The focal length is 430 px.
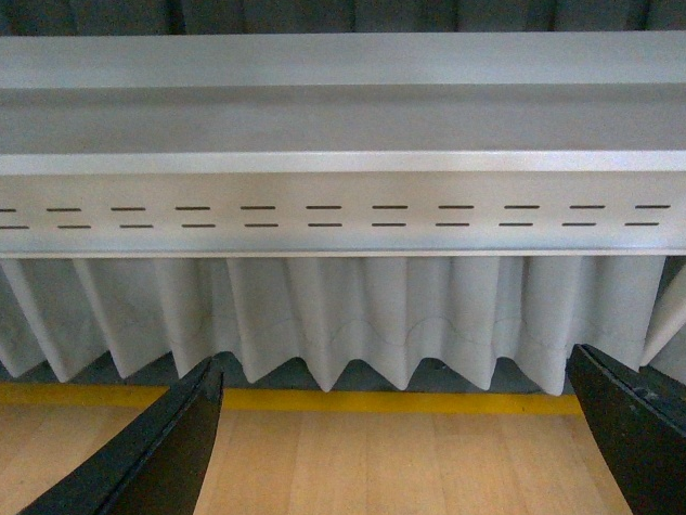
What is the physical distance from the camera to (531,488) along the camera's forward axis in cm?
66.6

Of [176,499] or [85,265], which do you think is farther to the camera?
[85,265]

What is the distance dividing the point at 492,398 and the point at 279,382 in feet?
1.284

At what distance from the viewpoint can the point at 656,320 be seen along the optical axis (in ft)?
2.300

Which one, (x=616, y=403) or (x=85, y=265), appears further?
(x=85, y=265)

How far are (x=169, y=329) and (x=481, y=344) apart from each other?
22.18 inches

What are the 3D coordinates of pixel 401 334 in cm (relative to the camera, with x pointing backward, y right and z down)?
(-77.1, 10.4, 13.8)

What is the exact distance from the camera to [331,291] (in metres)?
0.750

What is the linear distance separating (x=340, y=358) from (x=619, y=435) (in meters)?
0.696

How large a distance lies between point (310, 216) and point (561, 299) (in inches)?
17.34

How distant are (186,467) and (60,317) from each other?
897mm

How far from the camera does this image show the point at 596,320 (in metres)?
0.728

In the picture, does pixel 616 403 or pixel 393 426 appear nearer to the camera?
pixel 616 403

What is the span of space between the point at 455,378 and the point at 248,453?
1.281ft

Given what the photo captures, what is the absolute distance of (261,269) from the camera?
0.721 metres

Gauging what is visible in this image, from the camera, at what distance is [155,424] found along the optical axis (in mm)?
75

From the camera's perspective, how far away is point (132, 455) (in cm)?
6.8

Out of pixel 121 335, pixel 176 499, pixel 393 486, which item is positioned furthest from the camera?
pixel 121 335

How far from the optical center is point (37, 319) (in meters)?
0.786

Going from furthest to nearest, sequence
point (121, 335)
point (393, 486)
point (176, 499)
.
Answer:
point (121, 335)
point (393, 486)
point (176, 499)

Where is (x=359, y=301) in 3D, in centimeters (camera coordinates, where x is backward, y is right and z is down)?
(-78.1, 2.9, 8.0)

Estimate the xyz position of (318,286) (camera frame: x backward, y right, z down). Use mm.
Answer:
(-705, -41, 48)

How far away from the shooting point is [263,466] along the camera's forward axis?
0.699 meters
